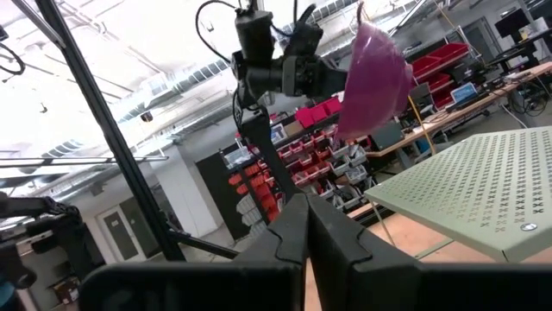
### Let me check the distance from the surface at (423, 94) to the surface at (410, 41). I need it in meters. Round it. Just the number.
1.6

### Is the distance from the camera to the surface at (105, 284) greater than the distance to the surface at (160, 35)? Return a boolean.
False

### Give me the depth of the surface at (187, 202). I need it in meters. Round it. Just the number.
4.8

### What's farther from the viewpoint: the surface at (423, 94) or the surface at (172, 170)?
surface at (172, 170)

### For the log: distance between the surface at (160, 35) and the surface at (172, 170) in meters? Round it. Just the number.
2.5

